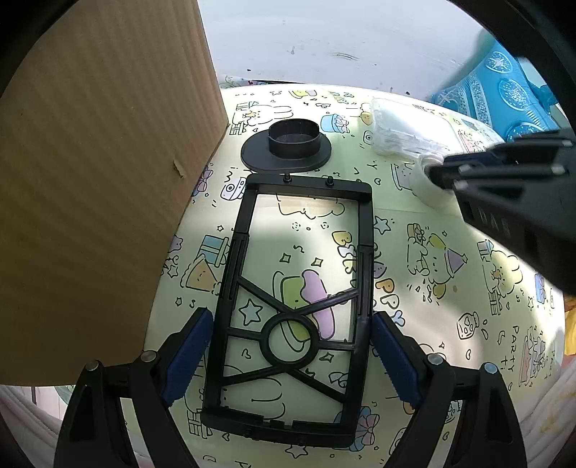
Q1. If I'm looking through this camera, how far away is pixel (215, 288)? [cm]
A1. 13.9

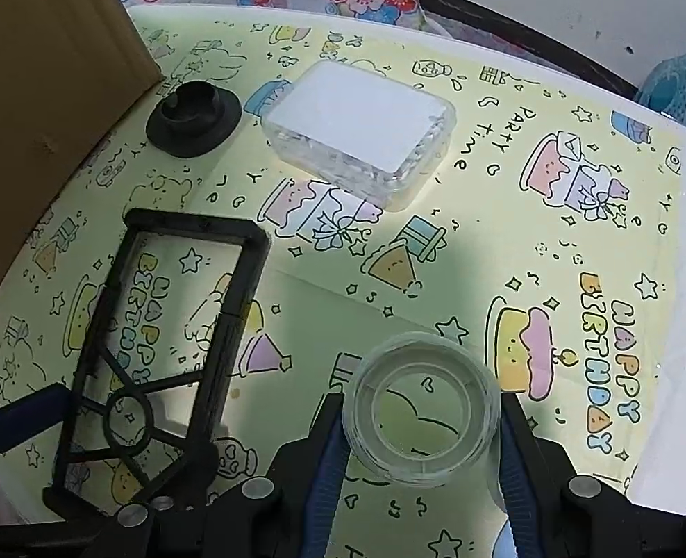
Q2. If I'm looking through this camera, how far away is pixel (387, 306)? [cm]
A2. 18.2

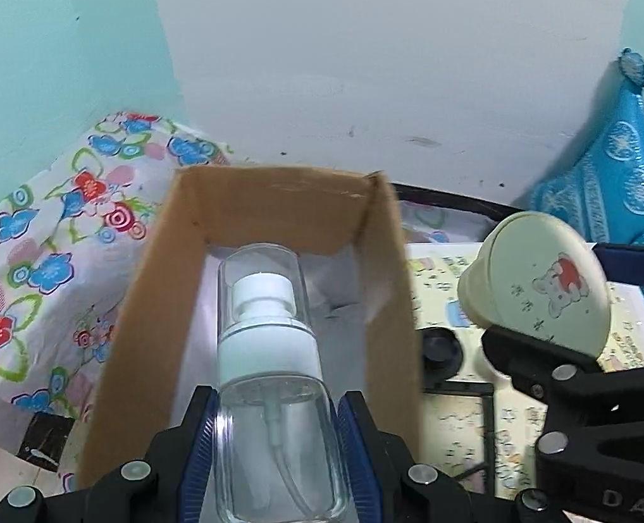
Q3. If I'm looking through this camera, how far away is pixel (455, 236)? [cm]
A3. 75.9

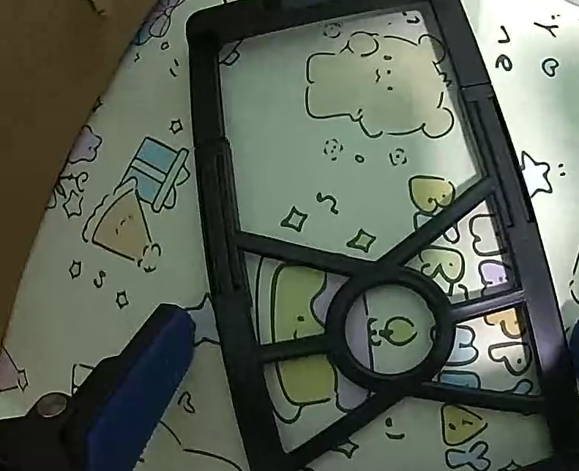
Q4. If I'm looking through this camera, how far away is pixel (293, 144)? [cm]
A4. 13.1

